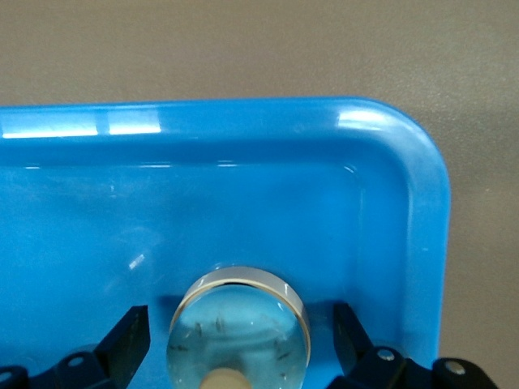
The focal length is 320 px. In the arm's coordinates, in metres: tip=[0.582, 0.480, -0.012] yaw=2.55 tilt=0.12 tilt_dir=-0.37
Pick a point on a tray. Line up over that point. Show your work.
Tray: pixel (243, 202)
Where the gripper would land: (240, 309)
Gap right in the image ≈ 0.006 m
Gap up in the image ≈ 0.059 m
Image right, in the arm's axes = (cos(yaw), sin(yaw)) = (cos(2.55), sin(2.55)) = (-0.830, 0.558)
Image up, in the arm's axes = (-sin(yaw), cos(yaw)) = (-0.558, -0.830)
Move = gap right × image right + gap up × image up = 0.006 × (-0.830, 0.558) + 0.059 × (-0.558, -0.830) = (-0.038, -0.046) m
Target = tip + move = (0.582, 0.480) + (-0.038, -0.046) = (0.544, 0.434) m
Distance to move = √((-0.038)² + (-0.046)²) = 0.060 m
Lined up before moving (within 0.02 m)? 0.060 ≥ 0.02, so no
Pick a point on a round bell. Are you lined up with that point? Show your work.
Round bell: pixel (238, 327)
Where the gripper would land: (240, 309)
Gap right in the image ≈ 0.009 m
Gap up in the image ≈ 0.018 m, after correcting for the viewing angle (in raw pixels, the point is below the landing spot)
Image right, in the arm's axes = (cos(yaw), sin(yaw)) = (cos(2.55), sin(2.55)) = (-0.830, 0.558)
Image up, in the arm's axes = (-sin(yaw), cos(yaw)) = (-0.558, -0.830)
Move = gap right × image right + gap up × image up = 0.009 × (-0.830, 0.558) + 0.018 × (-0.558, -0.830) = (-0.018, -0.010) m
Target = tip + move = (0.582, 0.480) + (-0.018, -0.010) = (0.564, 0.470) m
Distance to move = √((-0.018)² + (-0.010)²) = 0.021 m
Lined up (within 0.02 m)? 0.021 ≥ 0.02, so no
